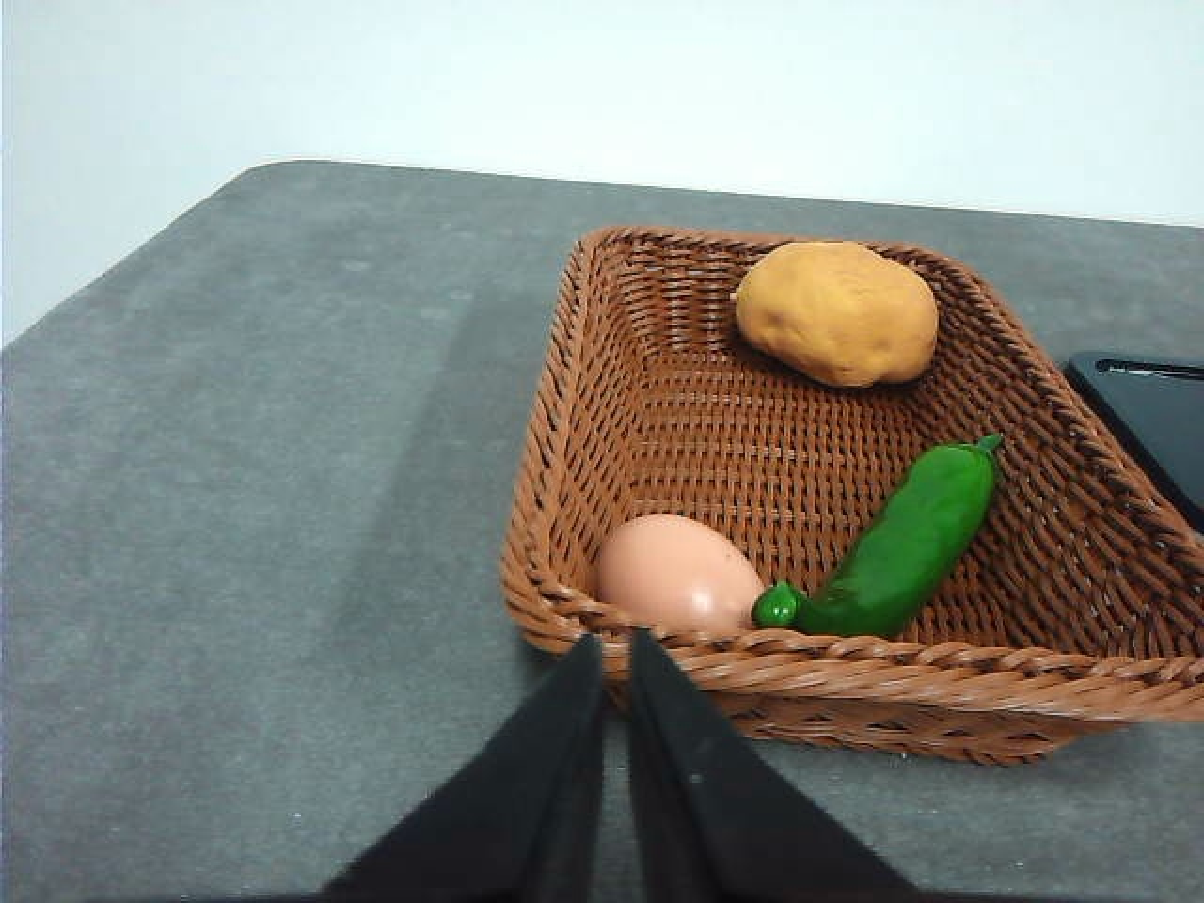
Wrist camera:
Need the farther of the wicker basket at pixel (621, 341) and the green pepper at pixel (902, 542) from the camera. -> the wicker basket
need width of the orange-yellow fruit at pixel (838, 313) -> ~6.4 cm
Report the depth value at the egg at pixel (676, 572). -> ~25.1 cm
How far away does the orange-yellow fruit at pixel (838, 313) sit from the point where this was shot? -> ~37.4 cm
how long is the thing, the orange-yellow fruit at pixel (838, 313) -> ~9.3 cm
